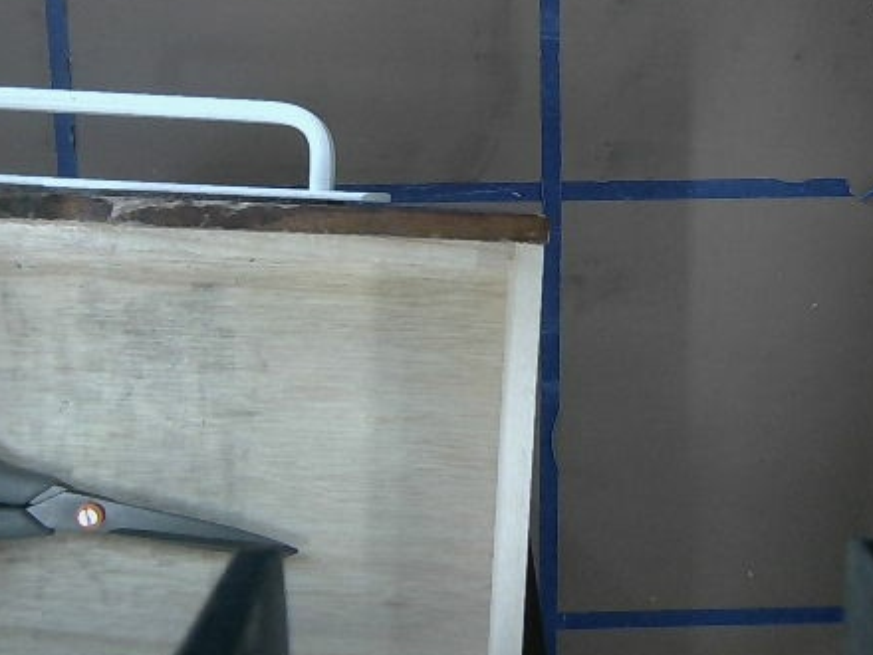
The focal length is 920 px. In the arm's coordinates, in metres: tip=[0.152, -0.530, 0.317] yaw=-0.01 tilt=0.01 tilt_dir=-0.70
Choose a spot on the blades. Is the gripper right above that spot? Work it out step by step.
Blades: pixel (147, 521)
Where the gripper would land: (520, 340)
Error right in the picture ≈ -0.144 m
Error up in the picture ≈ -0.073 m
Picture right, in the arm's axes = (cos(yaw), sin(yaw)) = (cos(-0.01), sin(-0.01)) = (1.000, -0.010)
Picture up, in the arm's axes = (-sin(yaw), cos(yaw)) = (0.010, 1.000)
Move = error right * picture right + error up * picture up = -0.144 * (1.000, -0.010) + (-0.073) * (0.010, 1.000) = (-0.145, -0.072) m
Target = tip + move = (0.152, -0.530) + (-0.145, -0.072) = (0.007, -0.602) m
Length of the move = sqrt((-0.145)^2 + (-0.072)^2) = 0.162 m
Lined up (within 0.02 m)? 0.162 >= 0.02, so no
